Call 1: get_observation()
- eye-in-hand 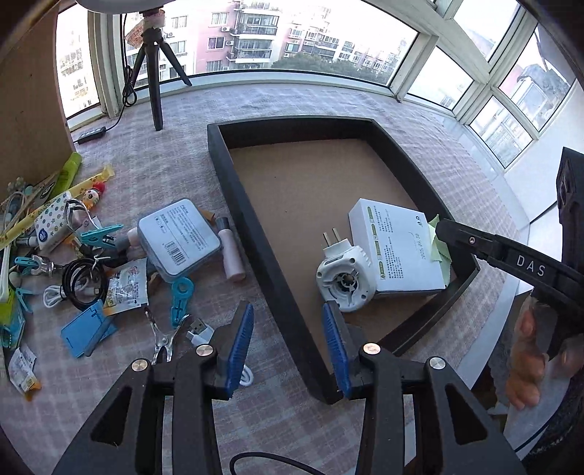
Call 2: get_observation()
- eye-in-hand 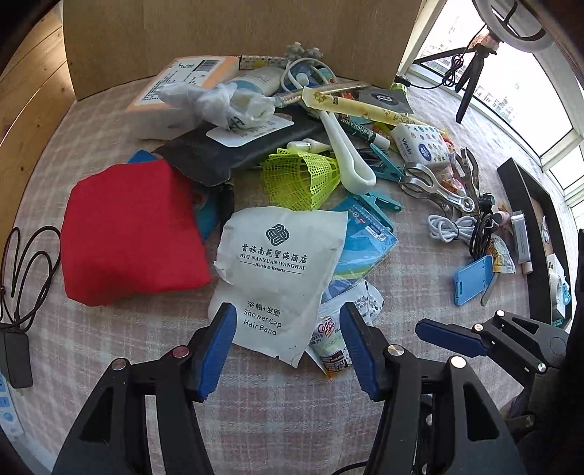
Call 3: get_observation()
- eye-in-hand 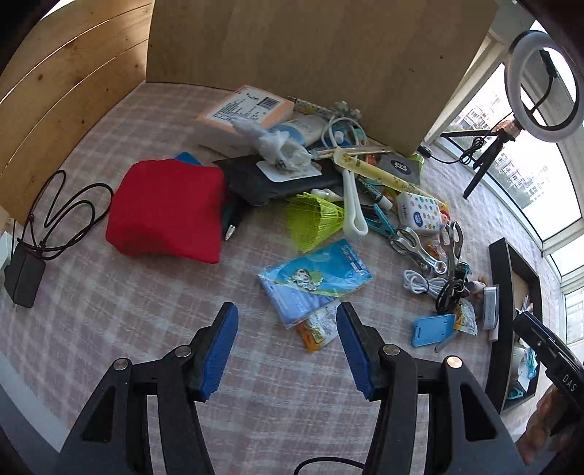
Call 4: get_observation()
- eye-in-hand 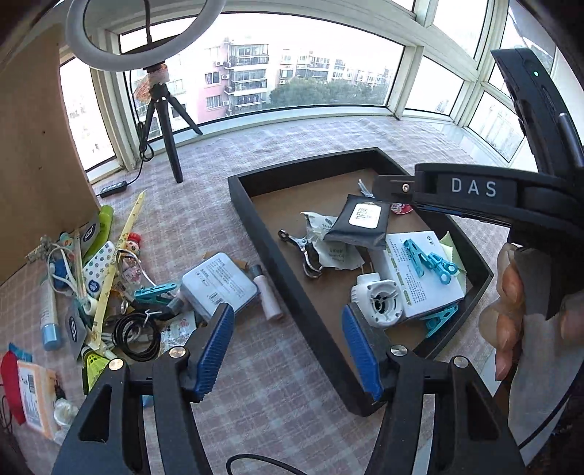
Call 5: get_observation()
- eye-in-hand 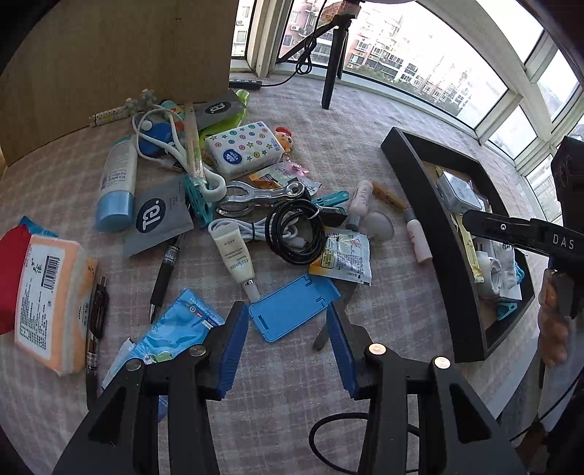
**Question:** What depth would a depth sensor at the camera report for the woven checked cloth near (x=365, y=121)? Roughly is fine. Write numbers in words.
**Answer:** Thirty-four centimetres.

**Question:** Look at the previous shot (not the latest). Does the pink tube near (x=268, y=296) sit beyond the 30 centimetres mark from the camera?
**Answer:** No.

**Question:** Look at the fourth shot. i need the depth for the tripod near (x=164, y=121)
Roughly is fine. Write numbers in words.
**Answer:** Twenty-nine centimetres.

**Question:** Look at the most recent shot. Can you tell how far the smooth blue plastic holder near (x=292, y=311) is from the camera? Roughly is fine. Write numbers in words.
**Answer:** Eighteen centimetres.

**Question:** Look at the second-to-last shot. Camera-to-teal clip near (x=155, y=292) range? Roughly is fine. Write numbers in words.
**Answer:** Twenty-two centimetres.

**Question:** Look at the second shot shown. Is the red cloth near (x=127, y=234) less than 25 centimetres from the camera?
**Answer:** Yes.

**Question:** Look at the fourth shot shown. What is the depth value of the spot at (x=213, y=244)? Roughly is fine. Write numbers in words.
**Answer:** Twenty-nine centimetres.

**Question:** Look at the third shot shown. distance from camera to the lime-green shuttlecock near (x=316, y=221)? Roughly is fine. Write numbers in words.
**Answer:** Twenty-one centimetres.

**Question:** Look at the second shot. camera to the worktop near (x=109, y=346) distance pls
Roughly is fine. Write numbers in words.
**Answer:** Twelve centimetres.

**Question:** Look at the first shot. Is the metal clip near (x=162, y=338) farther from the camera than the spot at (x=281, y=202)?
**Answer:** No.

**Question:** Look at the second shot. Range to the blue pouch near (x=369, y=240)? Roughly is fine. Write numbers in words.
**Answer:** Fifteen centimetres.

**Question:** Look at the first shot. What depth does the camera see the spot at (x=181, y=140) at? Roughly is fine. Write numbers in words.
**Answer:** Twenty-nine centimetres.

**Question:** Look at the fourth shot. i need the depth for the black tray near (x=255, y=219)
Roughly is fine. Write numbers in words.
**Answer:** Twenty-seven centimetres.

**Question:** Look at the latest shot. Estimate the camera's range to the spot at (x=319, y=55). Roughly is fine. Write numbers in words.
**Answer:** Thirty-five centimetres.

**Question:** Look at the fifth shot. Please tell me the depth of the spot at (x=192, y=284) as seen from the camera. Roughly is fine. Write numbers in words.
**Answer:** Seventeen centimetres.

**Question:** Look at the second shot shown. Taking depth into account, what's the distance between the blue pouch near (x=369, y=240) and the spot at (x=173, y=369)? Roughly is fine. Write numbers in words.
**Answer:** Fourteen centimetres.

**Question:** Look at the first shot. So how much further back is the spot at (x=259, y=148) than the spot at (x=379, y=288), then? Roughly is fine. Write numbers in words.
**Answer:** Ten centimetres.

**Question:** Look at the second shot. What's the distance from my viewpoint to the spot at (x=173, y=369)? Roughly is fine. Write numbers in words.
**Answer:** Six centimetres.

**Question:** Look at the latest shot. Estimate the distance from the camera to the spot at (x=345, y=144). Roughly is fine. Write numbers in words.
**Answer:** Twenty-nine centimetres.

